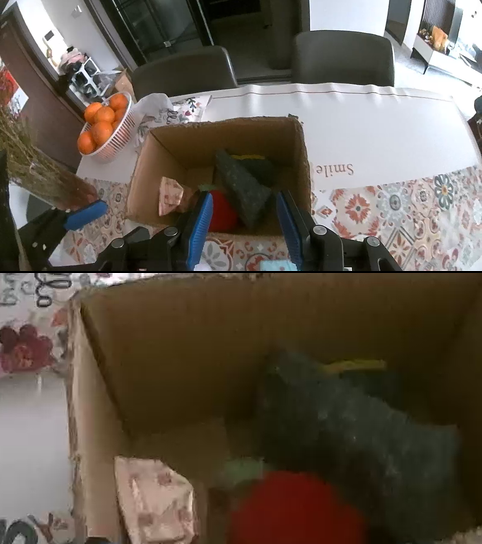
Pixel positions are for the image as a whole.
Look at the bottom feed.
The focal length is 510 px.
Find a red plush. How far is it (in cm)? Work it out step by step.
Location: (294, 529)
Edges: (226, 535), (355, 509)
Apparent size = sqrt((355 - 226)^2 + (535 - 509)^2) = 132 px
Actual size: about 7.3 cm
Depth = focal length * actual size / apparent size = 510 * 7.3 / 132 = 28.2 cm
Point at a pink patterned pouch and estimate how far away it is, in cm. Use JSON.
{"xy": [159, 521], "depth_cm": 25.0}
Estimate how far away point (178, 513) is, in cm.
25.7
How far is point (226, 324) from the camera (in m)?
0.264
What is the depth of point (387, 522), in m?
0.274
